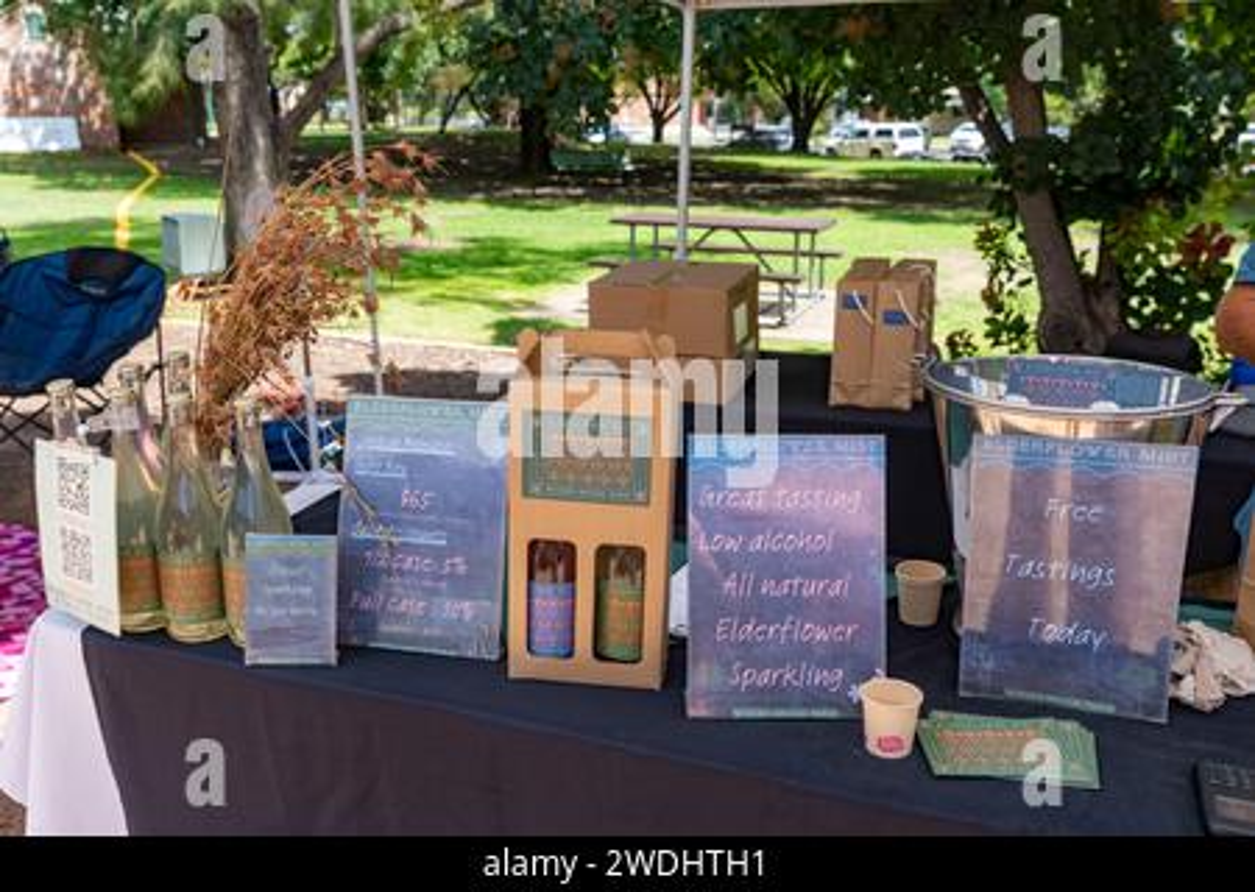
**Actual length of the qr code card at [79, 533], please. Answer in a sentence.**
The true length of the qr code card at [79, 533], not its pixel size, is 0.22 meters.

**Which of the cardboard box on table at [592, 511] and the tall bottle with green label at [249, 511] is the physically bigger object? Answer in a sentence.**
Comparing the real dimensions of the cardboard box on table at [592, 511] and the tall bottle with green label at [249, 511], the bigger is the cardboard box on table.

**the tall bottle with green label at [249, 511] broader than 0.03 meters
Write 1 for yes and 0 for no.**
1

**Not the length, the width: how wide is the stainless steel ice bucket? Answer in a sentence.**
Side to side, the width of the stainless steel ice bucket is about 0.38 meters.

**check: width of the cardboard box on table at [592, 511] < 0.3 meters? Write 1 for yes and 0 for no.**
1

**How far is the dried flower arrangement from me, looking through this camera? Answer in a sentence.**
The estimated depth of the dried flower arrangement from the camera is 2.32 meters.

